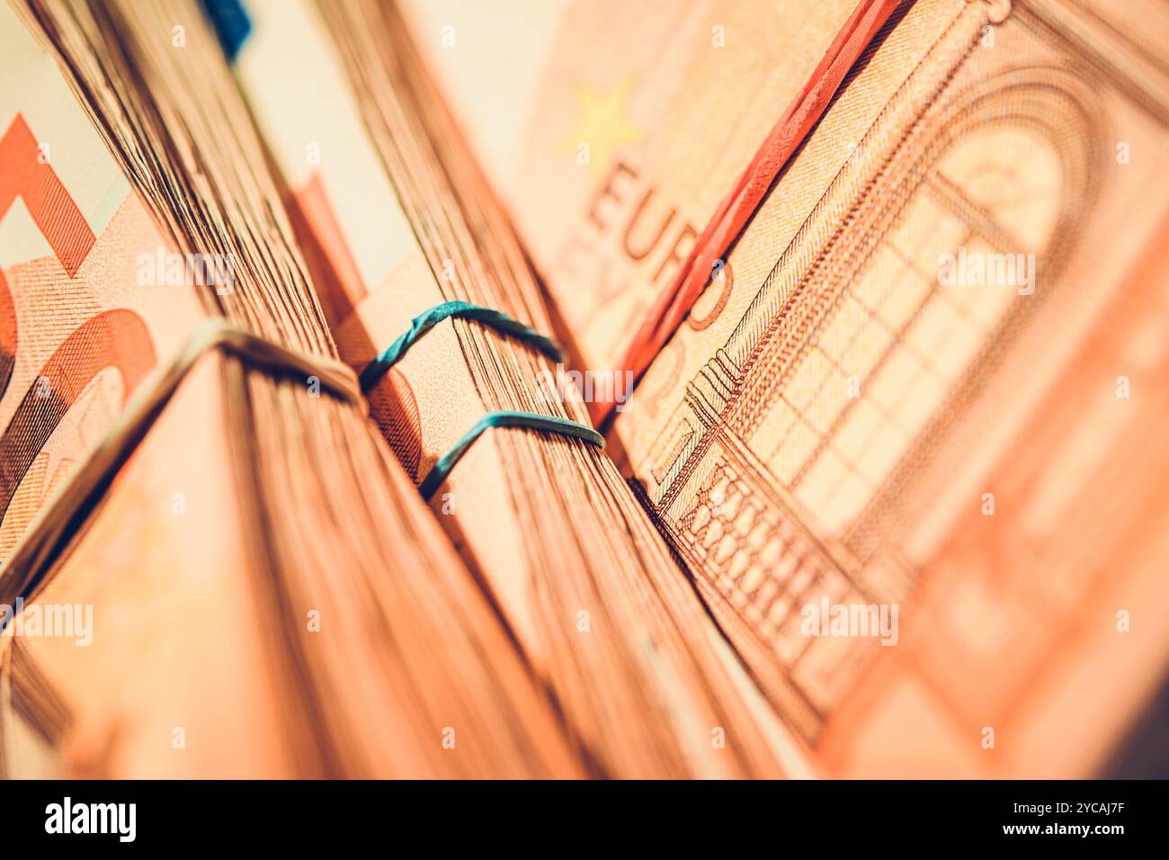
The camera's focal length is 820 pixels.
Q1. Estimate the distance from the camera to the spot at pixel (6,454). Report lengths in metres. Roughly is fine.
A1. 0.07 metres

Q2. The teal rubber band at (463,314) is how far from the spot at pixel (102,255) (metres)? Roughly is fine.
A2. 0.03 metres

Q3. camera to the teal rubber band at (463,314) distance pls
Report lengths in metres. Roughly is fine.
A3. 0.07 metres

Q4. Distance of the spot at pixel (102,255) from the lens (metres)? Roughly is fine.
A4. 0.07 metres

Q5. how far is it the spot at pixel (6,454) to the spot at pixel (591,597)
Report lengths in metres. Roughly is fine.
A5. 0.05 metres

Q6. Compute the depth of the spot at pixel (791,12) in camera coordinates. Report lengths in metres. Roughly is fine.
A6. 0.07 metres

